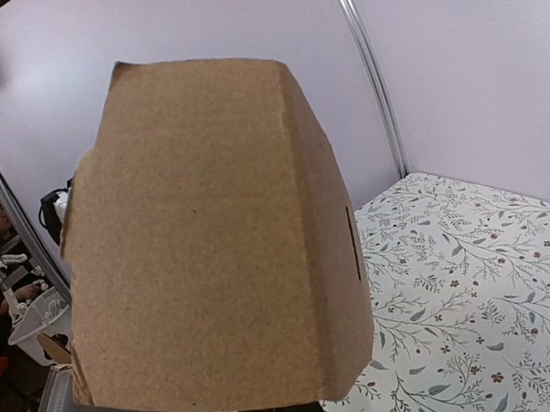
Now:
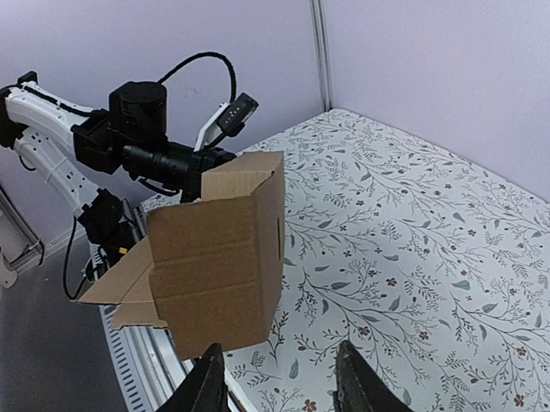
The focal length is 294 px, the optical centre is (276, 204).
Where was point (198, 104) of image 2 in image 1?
hidden
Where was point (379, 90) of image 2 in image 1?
[454, 145]
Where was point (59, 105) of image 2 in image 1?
moved
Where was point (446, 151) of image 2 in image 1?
[536, 200]
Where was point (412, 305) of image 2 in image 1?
[522, 402]
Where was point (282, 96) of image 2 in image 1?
[354, 169]
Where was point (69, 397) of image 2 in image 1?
out of view
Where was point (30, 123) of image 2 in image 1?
moved
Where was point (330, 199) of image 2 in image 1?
[421, 284]
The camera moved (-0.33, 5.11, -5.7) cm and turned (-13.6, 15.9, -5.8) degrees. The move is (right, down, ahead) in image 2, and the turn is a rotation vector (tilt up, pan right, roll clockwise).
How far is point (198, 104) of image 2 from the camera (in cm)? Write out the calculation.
Same point in image 1: hidden, so can't triangulate
Depth ≈ 74.5 cm
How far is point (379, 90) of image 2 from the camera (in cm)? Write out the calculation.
Same point in image 1: (454, 145)
Lens distortion: too large to triangulate
Depth ≈ 78.1 cm
